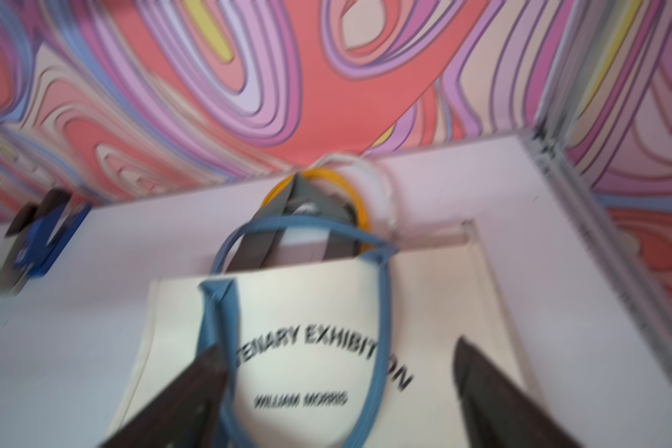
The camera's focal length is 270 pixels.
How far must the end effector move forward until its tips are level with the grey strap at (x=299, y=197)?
I'd say 0.288 m.
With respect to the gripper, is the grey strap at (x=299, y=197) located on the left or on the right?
Left, I think.
